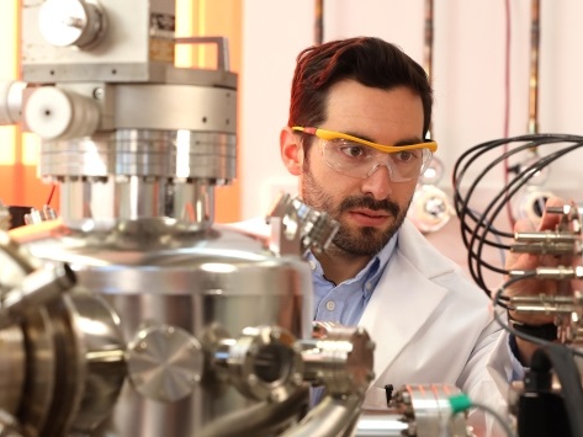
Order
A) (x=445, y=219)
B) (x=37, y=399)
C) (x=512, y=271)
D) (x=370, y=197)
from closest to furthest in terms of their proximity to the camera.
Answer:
(x=37, y=399)
(x=512, y=271)
(x=370, y=197)
(x=445, y=219)

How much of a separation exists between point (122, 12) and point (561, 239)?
0.44 m

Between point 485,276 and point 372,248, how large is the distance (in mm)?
936

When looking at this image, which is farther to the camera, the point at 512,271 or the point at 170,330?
the point at 512,271

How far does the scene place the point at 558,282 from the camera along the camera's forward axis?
104 centimetres

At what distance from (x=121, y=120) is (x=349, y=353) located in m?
0.21

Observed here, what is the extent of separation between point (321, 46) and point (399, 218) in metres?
0.37

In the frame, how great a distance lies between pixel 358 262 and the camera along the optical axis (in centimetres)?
202

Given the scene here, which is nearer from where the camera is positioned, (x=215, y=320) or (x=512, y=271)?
(x=215, y=320)

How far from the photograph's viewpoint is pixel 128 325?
71cm

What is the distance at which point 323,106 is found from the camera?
1994 mm

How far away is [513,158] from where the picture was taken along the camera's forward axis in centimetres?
293

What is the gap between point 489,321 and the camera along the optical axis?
192cm

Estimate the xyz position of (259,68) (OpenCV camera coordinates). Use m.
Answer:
(-0.08, -0.36, 2.88)

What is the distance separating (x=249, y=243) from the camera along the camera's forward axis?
2.57 ft

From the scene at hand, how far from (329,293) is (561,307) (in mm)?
990

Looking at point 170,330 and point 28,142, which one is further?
point 28,142

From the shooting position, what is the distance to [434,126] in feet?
9.56

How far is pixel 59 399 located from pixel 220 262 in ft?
0.44

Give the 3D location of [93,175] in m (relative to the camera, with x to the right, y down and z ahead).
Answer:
(-0.13, -0.03, 0.77)

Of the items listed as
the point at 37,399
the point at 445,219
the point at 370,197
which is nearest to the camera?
the point at 37,399

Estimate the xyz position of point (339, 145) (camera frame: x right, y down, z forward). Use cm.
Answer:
(7, -11, 181)

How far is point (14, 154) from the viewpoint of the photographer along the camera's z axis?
2899mm
